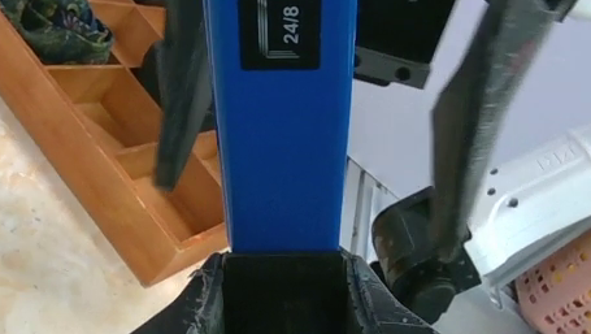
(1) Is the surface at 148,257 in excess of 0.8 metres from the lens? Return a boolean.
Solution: false
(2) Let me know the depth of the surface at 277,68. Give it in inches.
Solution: roughly 3.7 inches
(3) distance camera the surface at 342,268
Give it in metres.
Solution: roughly 0.113 metres
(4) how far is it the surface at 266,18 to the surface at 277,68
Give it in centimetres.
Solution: roughly 0.8 centimetres
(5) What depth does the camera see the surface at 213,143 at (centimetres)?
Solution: roughly 50.7 centimetres
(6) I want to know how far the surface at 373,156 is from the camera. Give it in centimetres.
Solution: roughly 78.8 centimetres
